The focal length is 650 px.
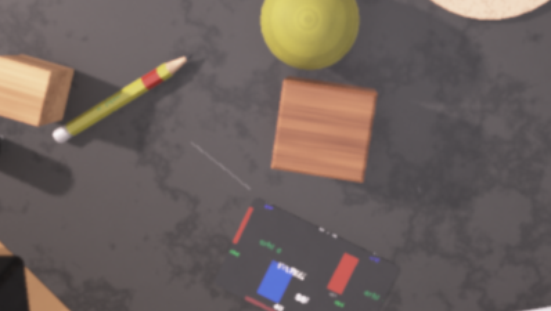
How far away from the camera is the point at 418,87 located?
1.084 feet

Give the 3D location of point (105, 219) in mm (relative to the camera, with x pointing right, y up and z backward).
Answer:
(-92, -34, -360)

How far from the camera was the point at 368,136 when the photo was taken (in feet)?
0.999

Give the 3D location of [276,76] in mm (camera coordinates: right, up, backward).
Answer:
(1, 41, -337)

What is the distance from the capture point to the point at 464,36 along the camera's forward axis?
323mm

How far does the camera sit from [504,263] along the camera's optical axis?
342 mm

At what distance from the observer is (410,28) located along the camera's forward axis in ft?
1.068

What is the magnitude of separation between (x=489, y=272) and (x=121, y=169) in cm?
20.4

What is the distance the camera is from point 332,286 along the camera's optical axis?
0.353 meters

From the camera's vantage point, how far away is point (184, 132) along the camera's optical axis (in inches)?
13.68

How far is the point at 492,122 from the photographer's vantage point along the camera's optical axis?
330 millimetres
